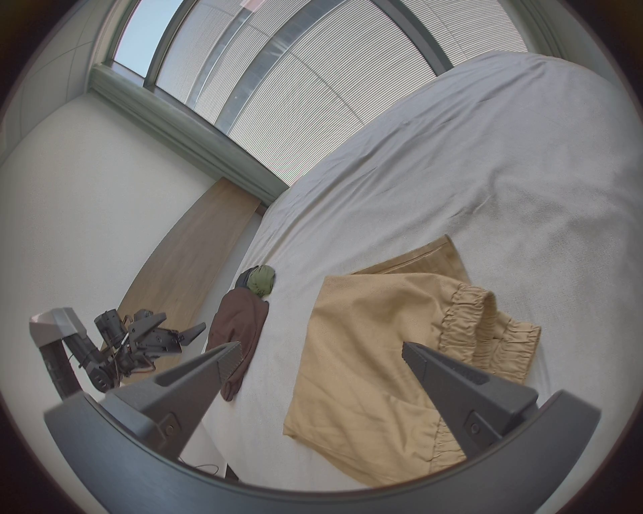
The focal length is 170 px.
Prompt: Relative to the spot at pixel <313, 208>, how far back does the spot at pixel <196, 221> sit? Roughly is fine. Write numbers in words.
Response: three hundred ninety-one millimetres

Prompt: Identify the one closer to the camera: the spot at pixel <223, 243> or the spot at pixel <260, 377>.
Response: the spot at pixel <260, 377>

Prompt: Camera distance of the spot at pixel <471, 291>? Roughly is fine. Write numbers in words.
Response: one hundred ten millimetres

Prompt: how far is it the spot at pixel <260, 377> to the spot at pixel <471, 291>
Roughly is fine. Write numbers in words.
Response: three hundred ninety-nine millimetres

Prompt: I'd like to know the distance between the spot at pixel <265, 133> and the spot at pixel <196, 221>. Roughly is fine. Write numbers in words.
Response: seven hundred eighty-five millimetres

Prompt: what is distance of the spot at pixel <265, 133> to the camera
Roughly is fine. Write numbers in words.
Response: one thousand sixty-one millimetres

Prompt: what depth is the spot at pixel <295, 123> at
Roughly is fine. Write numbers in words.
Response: one thousand millimetres

